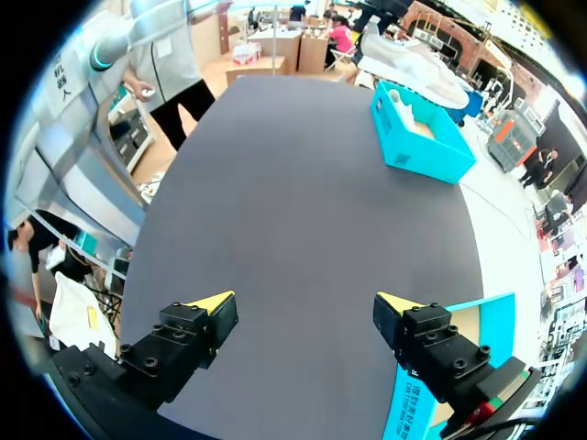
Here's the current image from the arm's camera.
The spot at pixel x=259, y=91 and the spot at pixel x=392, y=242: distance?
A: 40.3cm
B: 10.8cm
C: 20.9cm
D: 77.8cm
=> D: 77.8cm
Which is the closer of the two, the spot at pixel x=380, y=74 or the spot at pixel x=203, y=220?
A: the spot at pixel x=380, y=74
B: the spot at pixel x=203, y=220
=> A: the spot at pixel x=380, y=74
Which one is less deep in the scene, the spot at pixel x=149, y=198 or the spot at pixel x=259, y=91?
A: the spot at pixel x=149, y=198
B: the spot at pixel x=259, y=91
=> B: the spot at pixel x=259, y=91
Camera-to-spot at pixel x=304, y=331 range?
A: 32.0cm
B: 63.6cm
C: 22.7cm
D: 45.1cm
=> A: 32.0cm
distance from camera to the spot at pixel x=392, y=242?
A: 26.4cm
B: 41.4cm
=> B: 41.4cm
